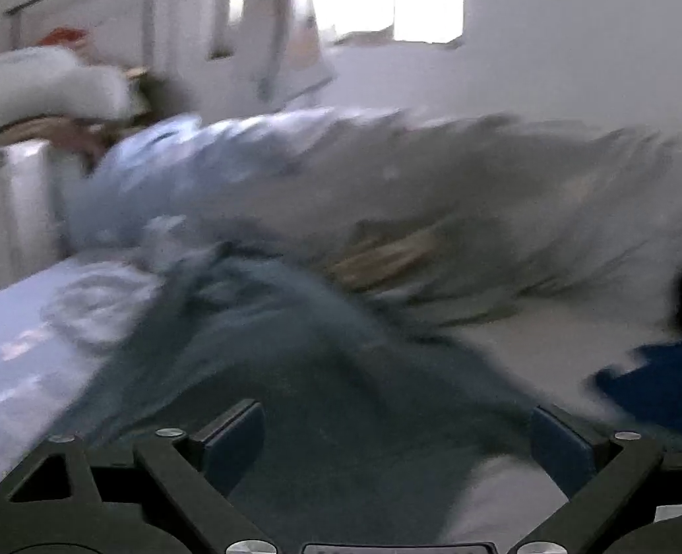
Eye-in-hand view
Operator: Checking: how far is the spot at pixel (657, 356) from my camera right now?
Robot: Approx. 0.640 m.
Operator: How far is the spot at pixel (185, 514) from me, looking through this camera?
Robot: Approx. 0.065 m.
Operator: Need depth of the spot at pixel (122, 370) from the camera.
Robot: Approx. 0.604 m.
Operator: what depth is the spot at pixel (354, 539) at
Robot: Approx. 0.395 m.
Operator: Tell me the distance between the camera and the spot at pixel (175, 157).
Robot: Approx. 1.036 m.
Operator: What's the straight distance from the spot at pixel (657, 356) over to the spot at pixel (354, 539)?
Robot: Approx. 0.544 m.
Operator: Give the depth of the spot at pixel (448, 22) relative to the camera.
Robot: Approx. 1.342 m.
